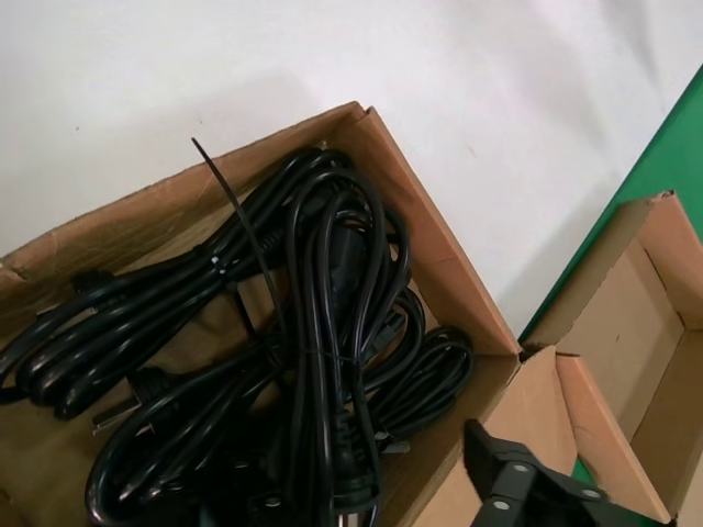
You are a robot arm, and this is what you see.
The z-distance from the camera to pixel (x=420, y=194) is 0.24 m.
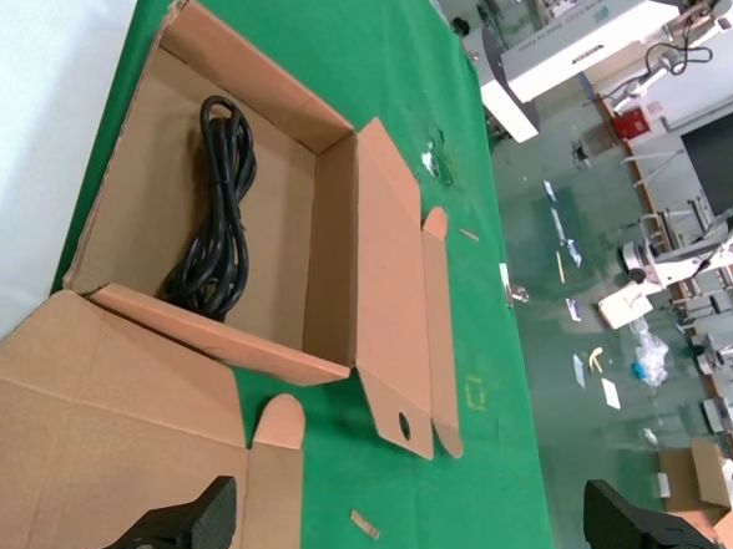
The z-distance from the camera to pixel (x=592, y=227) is 4.84 m.
